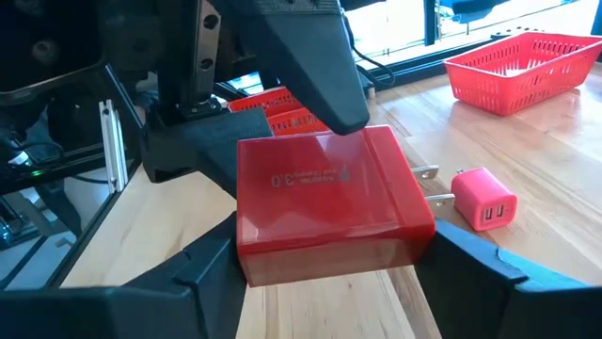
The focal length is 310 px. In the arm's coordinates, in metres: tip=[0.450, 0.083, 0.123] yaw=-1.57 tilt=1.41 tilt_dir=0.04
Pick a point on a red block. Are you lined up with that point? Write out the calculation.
Red block: pixel (324, 203)
Where the gripper would land if lowered straight down: (336, 220)
Offset right in the image ≈ -0.001 m
Offset up in the image ≈ -0.013 m (as if seen from straight overhead; perspective puts the point's pixel above the landing spot)
Image right, in the arm's axes = (cos(yaw), sin(yaw)) = (cos(-1.57), sin(-1.57)) = (0.001, -1.000)
Image up, in the arm's axes = (-sin(yaw), cos(yaw)) = (1.000, 0.001)
Move = offset right · image right + offset up · image up = -0.001 · (0.001, -1.000) + (-0.013) · (1.000, 0.001) = (-0.013, 0.001) m
New position = tip + move = (0.450, 0.083) + (-0.013, 0.001) = (0.437, 0.084) m
Length of the move = √((-0.013)² + 0.001²) = 0.013 m
Lined up (within 0.02 m)? 0.013 < 0.02, so yes
